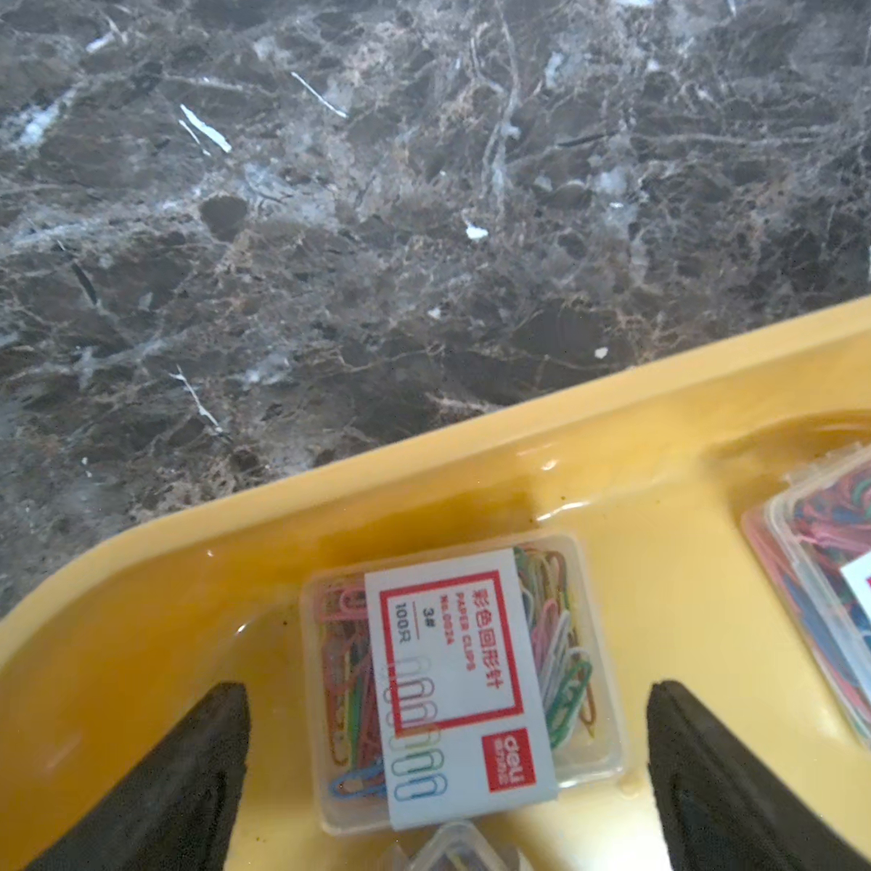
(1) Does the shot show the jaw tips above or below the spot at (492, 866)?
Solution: Above.
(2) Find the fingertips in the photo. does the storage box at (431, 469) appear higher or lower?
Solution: Higher.
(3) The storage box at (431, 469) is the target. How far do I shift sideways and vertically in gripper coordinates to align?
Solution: 0.2 cm left, 4.6 cm up.
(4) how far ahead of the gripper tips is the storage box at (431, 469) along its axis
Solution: 0.9 cm.
